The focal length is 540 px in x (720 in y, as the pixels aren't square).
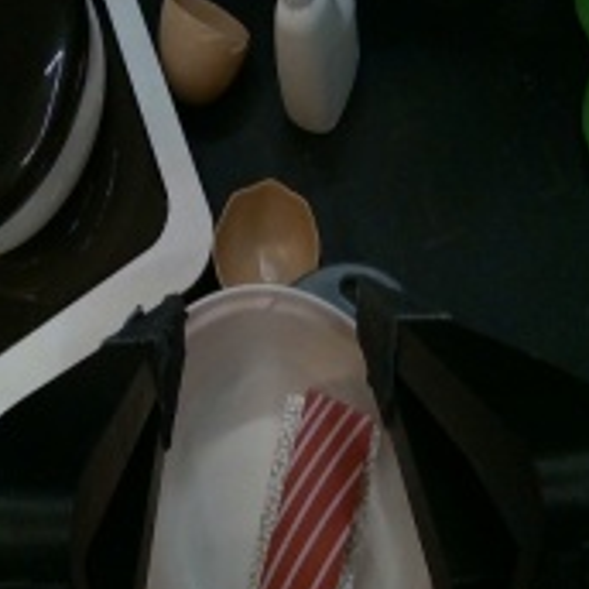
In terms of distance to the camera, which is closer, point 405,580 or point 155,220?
point 405,580

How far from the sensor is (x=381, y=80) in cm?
26.4

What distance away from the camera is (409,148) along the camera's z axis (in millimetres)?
254

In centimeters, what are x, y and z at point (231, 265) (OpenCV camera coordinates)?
(-2.8, -1.0, 23.3)

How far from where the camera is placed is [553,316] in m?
0.229

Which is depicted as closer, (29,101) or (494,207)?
(29,101)

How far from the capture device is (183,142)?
0.236m

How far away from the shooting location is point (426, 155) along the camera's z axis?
252mm

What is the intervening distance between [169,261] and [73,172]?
5.0 centimetres

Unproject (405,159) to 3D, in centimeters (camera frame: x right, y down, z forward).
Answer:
(5.1, -4.7, 25.3)

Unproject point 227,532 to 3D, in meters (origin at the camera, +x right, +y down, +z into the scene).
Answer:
(-0.025, 0.067, 0.204)

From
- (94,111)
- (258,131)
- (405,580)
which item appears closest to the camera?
(405,580)

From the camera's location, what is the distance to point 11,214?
0.204 m

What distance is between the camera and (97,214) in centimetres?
23.4

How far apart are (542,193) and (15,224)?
0.733ft

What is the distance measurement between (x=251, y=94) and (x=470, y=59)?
0.352ft

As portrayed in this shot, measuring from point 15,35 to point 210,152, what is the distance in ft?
0.326

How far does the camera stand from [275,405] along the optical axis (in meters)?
0.209

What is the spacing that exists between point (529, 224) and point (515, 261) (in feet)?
0.047

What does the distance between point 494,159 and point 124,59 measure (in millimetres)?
176

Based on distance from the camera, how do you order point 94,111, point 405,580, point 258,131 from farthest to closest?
point 258,131, point 94,111, point 405,580

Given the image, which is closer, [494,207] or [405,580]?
[405,580]

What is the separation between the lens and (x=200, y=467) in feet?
0.680
